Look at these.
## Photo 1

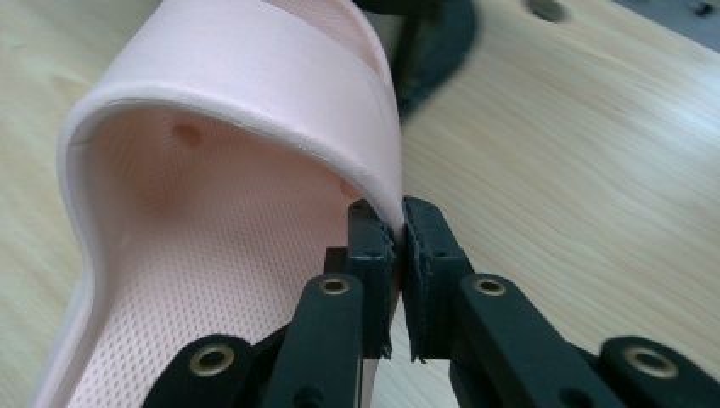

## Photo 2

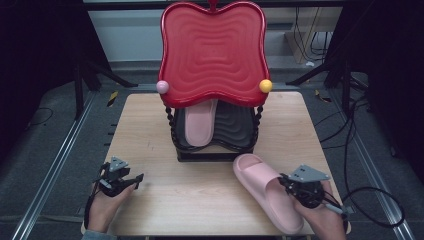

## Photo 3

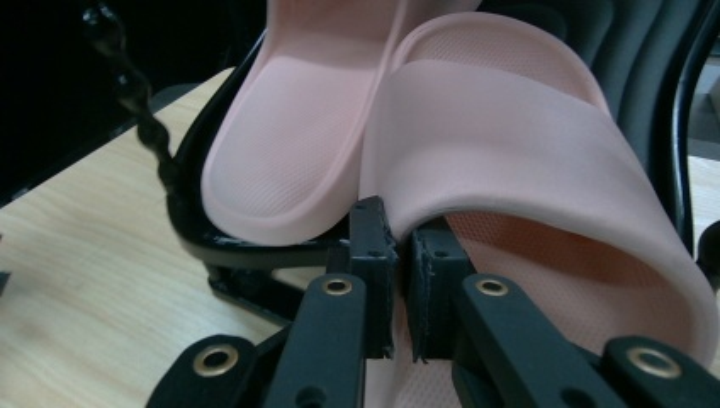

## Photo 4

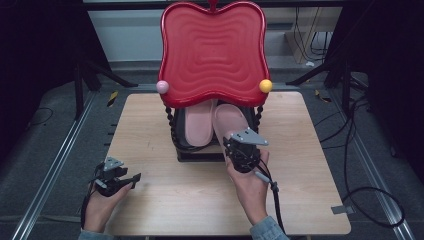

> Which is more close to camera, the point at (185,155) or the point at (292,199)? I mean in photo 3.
the point at (292,199)
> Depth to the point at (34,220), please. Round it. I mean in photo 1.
19 cm
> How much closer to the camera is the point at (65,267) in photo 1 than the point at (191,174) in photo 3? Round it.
6 cm
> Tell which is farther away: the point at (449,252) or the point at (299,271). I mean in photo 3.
the point at (299,271)
